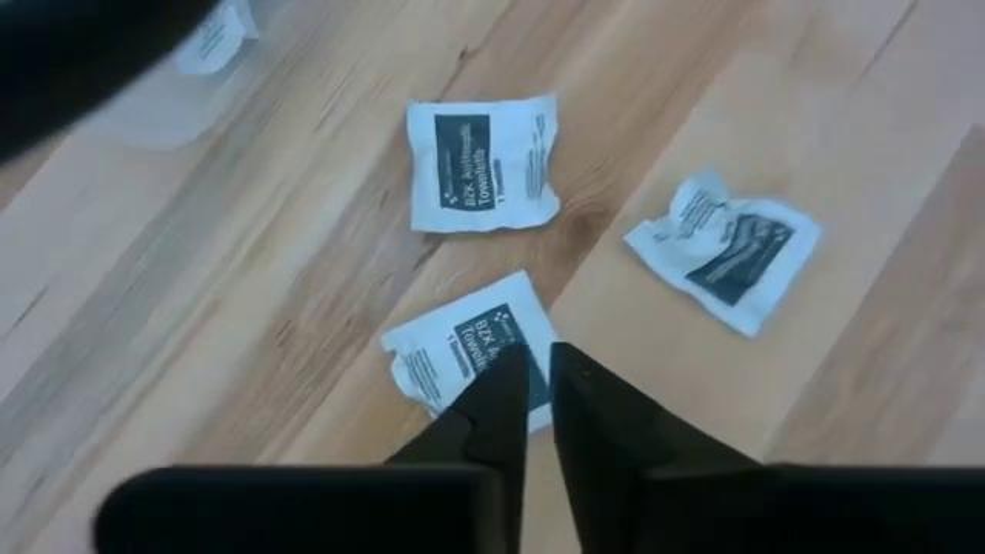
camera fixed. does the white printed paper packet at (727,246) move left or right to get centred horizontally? left
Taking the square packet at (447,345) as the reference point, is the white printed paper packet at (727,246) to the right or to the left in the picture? right
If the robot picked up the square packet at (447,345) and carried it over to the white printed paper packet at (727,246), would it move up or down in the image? up
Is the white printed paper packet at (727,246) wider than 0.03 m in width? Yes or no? yes
